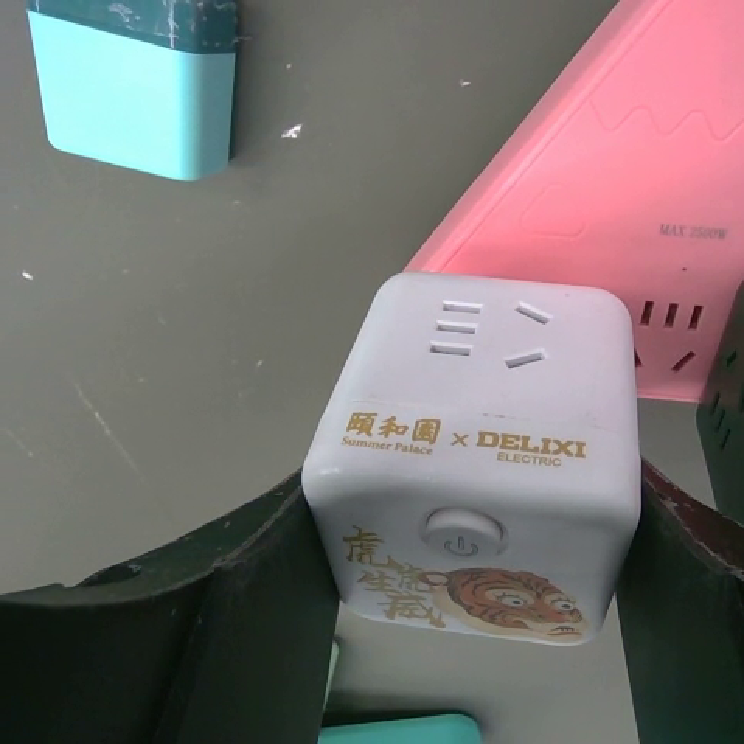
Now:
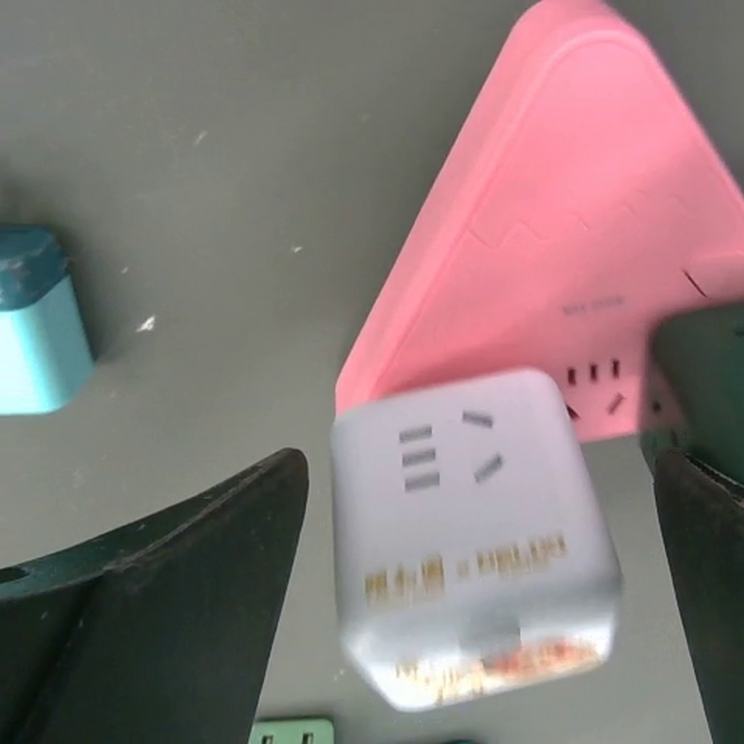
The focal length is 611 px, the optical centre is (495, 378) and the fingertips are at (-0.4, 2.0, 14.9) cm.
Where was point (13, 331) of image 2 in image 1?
[177, 74]
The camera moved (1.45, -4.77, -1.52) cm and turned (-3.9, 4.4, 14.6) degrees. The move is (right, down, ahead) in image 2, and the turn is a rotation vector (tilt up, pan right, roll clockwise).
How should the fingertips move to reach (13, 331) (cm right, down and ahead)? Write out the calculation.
Match in image 1: (177, 74)
Lens distortion: small
Without the rotation = (177, 74) rotated by (3.9, -4.4, -14.6) degrees = (24, 109)
Parallax in y = 109 - 331 = -222 px
Pixels from centre = 109 - 378 = -269 px
Depth = (focal length * move down - pixels from centre * move ahead) / parallax = (611 * (-4.77) - (-269) * (-1.52)) / (-222) = (-2914.47 - 408.88) / (-222) = -3323.35 / (-222) = 15.0 cm
Right of the camera ≈ -12.0 cm
Down from the camera ≈ -1.2 cm
Offset = (right, down, depth) - fingertips = (-12.0, -1.2, 15.0) - (-0.4, 2.0, 14.9) = (-11.6, -3.2, 0.1) cm
Between the fingers? no
